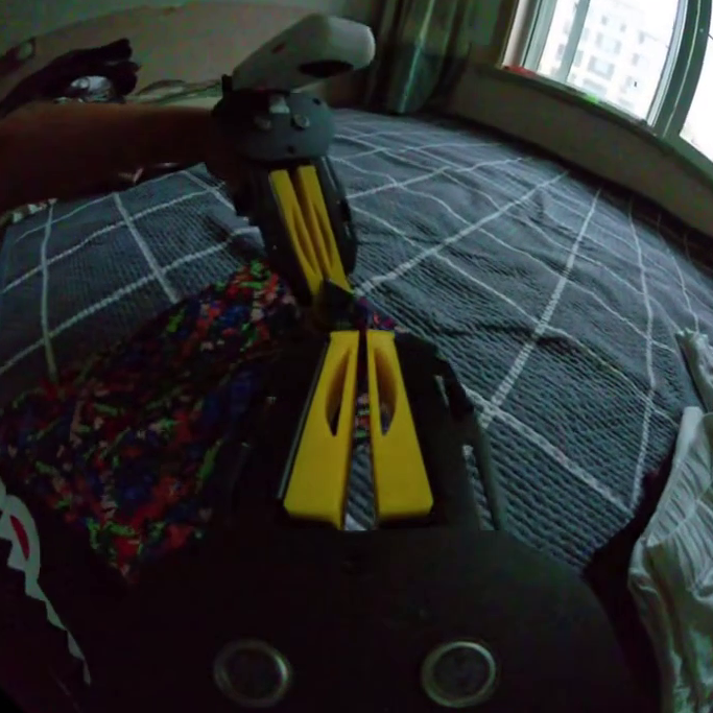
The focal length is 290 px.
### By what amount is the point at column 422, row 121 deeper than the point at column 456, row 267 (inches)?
30.5 inches.

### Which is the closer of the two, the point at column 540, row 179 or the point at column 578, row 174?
The point at column 540, row 179.

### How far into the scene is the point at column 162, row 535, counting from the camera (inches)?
5.8 inches.

